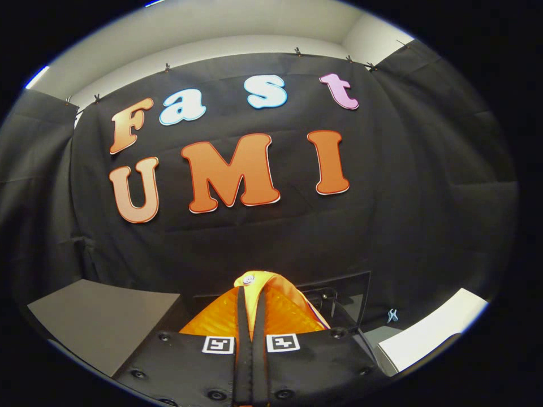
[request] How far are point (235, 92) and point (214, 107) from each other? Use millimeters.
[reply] 141
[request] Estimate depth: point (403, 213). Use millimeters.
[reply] 812
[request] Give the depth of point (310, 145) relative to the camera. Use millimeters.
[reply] 744
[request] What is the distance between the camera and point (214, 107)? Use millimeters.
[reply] 705
